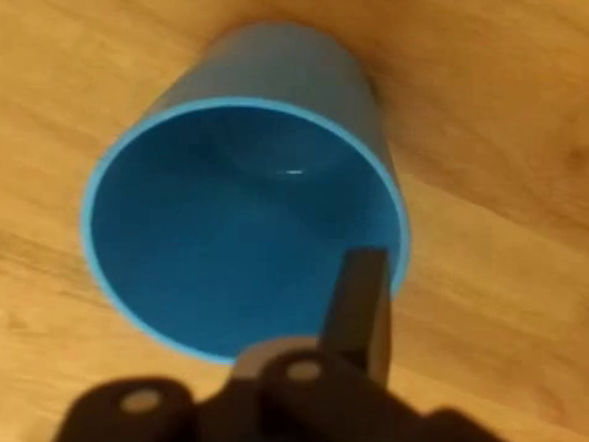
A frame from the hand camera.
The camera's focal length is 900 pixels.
- I need to know: is the surface at (556,337) over 14 centimeters from the camera? Reply YES or NO.
- YES
- Estimate the distance between the camera and the surface at (410,23).
- 28.4 centimeters
- Figure out whether the surface at (331,92) or the surface at (577,298) is nearer the camera.
- the surface at (331,92)
- camera to the surface at (190,374) distance pls
- 36.4 centimeters
- Tell me: the surface at (198,45) or the surface at (0,438), which is nearer the camera?
- the surface at (198,45)
- Measure how far the surface at (556,337) and the surface at (198,45) are from each other.
- 17.3 centimeters
- what is distance between the surface at (190,374) and the surface at (410,23)
- 16.4 centimeters
